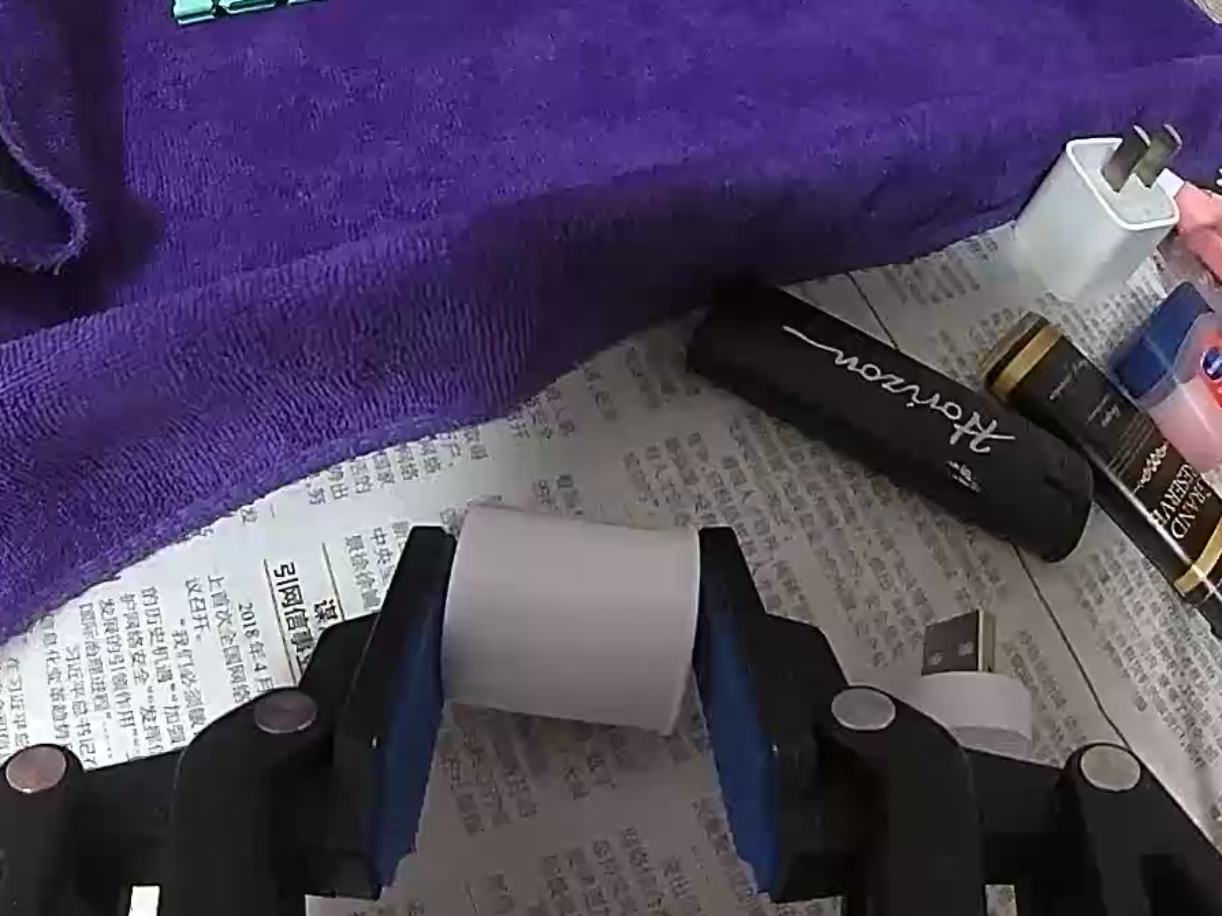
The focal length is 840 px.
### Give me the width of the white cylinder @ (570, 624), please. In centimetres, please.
3.0 centimetres.

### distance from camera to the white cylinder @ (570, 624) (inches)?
3.8 inches.

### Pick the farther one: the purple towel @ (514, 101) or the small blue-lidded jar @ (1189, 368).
The purple towel.

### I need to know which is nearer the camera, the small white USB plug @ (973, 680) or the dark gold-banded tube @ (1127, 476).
The small white USB plug.

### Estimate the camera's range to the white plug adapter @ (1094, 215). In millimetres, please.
153 millimetres.

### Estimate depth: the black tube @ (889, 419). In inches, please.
5.3 inches.

